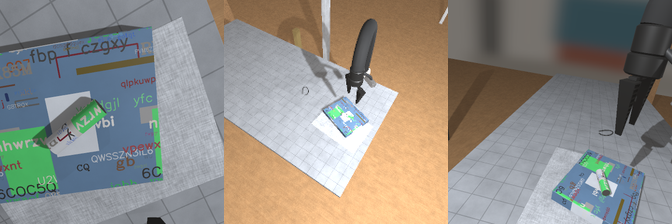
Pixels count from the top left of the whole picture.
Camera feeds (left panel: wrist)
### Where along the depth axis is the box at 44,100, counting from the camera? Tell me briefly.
24.8 cm, roughly.

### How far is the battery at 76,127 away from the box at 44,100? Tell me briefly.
Estimated: 4.6 cm.

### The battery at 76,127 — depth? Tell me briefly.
It's 23.9 cm away.

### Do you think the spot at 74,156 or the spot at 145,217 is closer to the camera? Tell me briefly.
The spot at 74,156, it seems.

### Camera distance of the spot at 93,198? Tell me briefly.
It's 32.5 cm away.

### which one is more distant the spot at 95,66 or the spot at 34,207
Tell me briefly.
The spot at 34,207.

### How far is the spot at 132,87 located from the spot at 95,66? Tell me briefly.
Somewhere around 4.5 cm.

